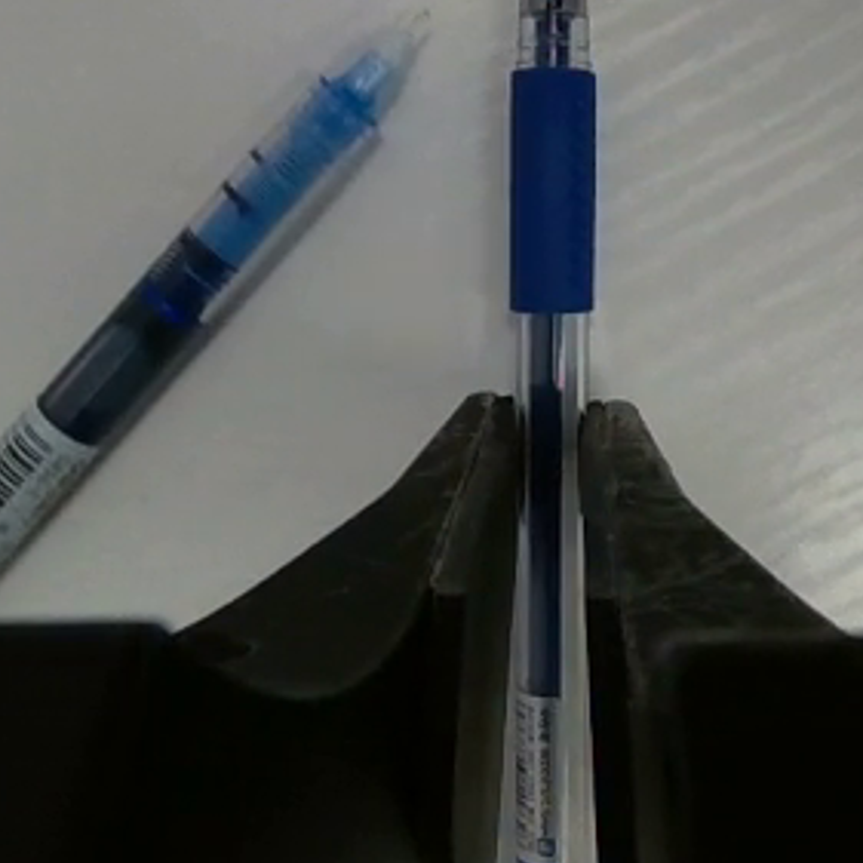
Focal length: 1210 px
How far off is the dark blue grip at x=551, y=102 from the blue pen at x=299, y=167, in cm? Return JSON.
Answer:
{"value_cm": 3.1}
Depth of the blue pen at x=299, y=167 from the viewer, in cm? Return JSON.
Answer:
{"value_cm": 14.2}
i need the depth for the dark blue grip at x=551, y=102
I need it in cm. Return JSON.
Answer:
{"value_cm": 14.2}
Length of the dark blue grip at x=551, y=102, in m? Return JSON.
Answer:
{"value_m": 0.029}
